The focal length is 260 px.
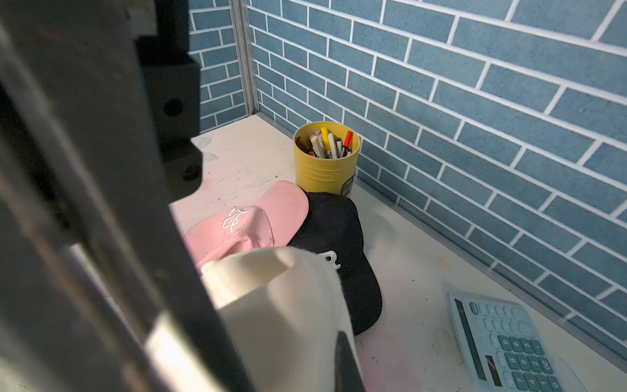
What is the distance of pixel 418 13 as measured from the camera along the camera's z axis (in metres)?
0.394

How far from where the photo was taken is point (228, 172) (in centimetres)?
64.1

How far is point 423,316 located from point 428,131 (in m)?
0.295

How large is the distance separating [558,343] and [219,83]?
926mm

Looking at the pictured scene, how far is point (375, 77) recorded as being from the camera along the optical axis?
0.498 m

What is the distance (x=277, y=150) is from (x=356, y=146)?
0.993ft

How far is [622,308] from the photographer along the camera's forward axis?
1.170 feet

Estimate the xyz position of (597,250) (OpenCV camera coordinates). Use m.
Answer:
(0.404, 0.071, 0.351)

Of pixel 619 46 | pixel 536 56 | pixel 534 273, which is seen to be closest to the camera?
pixel 619 46

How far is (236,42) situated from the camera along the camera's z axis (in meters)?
0.749

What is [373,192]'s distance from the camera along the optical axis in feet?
2.018

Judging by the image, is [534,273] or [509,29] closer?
[509,29]

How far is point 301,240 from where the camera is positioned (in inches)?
15.32

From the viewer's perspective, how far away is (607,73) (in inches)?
10.93

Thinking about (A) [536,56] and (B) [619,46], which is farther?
(A) [536,56]

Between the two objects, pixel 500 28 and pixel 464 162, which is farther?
pixel 464 162

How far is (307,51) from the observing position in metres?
0.601

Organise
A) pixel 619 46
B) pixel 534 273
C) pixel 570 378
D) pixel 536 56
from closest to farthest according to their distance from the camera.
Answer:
pixel 619 46 < pixel 536 56 < pixel 570 378 < pixel 534 273

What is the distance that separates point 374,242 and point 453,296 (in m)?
0.156

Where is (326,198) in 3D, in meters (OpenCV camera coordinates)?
(0.025, 0.005, 0.446)

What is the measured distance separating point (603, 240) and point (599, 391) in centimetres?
19.7

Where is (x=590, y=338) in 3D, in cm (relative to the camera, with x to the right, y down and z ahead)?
(45.1, 21.5, 40.3)

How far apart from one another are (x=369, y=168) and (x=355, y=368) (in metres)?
0.559
